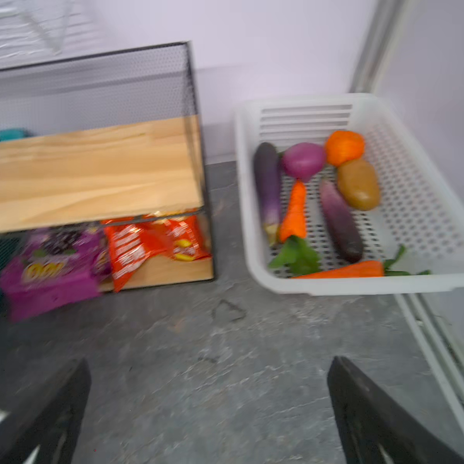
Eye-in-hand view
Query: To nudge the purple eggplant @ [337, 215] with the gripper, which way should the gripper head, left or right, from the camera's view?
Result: right
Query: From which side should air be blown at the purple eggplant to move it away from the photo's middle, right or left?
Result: left
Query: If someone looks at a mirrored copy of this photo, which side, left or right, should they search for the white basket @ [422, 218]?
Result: left
